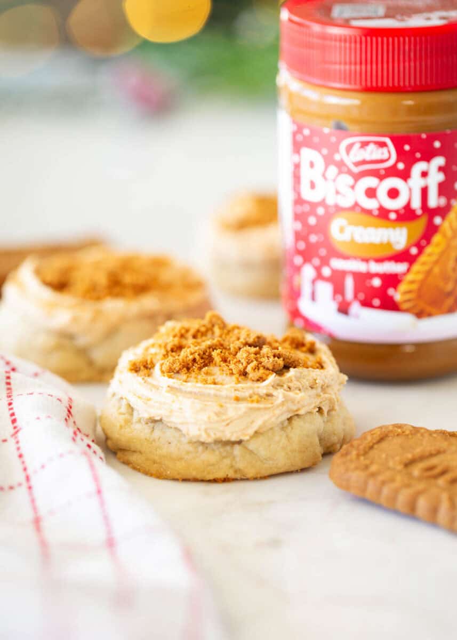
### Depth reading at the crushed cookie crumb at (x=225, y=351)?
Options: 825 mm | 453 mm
453 mm

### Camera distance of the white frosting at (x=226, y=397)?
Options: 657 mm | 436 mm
436 mm

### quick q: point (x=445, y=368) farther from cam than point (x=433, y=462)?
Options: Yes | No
Yes

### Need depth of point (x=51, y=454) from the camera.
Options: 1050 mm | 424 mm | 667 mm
424 mm

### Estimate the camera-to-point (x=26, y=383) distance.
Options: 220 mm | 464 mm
464 mm

